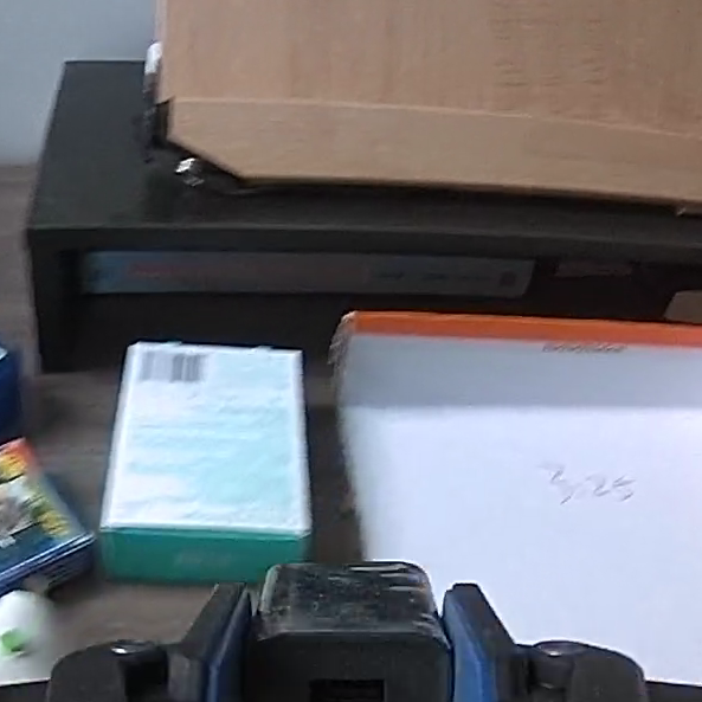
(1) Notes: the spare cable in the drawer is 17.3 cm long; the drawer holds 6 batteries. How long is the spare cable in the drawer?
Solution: 17.3 cm
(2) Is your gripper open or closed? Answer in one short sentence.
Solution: Its fingers are apart, with a black block-shaped piece between them.
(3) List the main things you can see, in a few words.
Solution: dark stand, brown cardboard, small box with barcode, flat white item with handwriting, colourful box, gripper
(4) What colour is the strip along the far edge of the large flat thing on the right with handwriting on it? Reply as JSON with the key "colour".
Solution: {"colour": "orange"}
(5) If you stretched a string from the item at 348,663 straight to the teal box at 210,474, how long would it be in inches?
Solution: Approximately 7.1 inches
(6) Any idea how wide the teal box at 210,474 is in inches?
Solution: Approximately 2.8 inches
